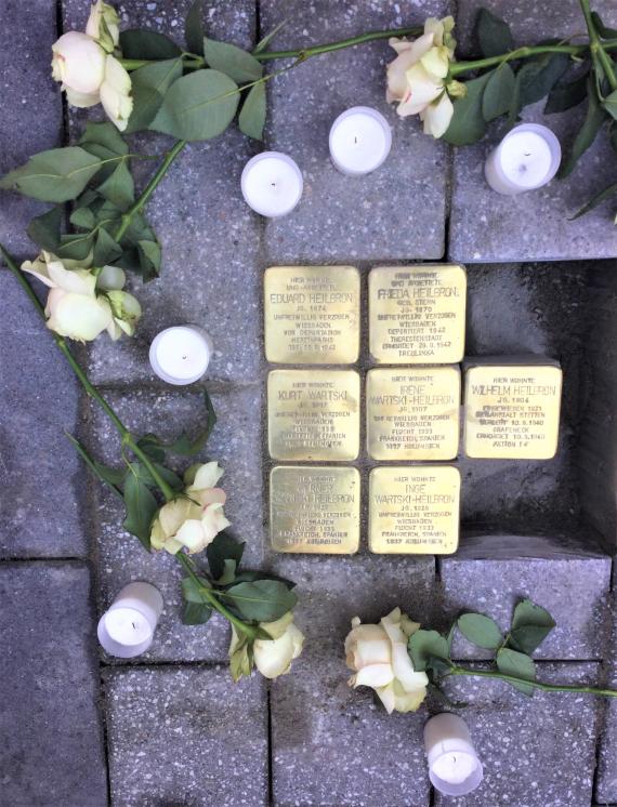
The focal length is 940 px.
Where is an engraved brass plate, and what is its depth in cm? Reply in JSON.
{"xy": [417, 314], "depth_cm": 93.2}
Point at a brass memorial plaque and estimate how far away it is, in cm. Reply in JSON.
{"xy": [512, 409], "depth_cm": 94.3}
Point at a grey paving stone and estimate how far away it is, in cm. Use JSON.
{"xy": [237, 507], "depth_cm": 97.1}
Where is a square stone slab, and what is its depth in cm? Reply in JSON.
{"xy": [534, 580], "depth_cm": 96.8}
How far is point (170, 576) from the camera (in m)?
0.986
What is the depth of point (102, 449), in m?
0.969
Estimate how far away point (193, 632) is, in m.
0.993
